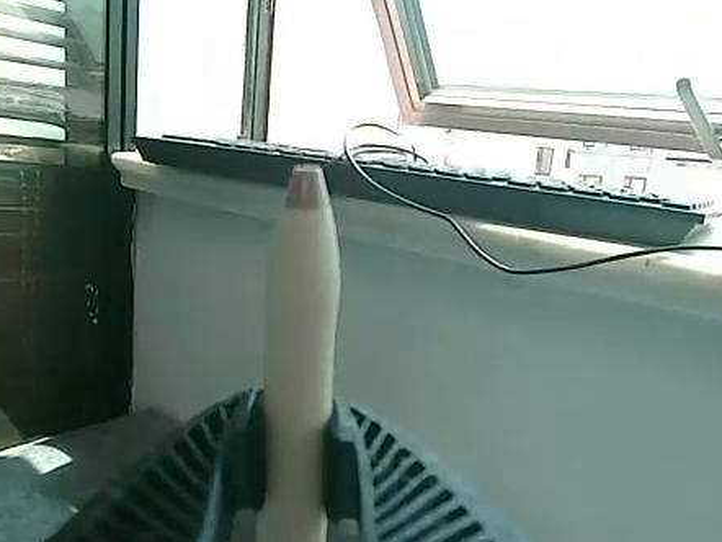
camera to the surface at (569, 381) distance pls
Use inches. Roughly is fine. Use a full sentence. The surface at (569, 381) is at a depth of 18 inches.
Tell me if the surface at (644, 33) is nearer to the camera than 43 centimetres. nope
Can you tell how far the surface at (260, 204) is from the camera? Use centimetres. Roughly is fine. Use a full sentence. Measured from the camera, the surface at (260, 204) is 55 centimetres away.
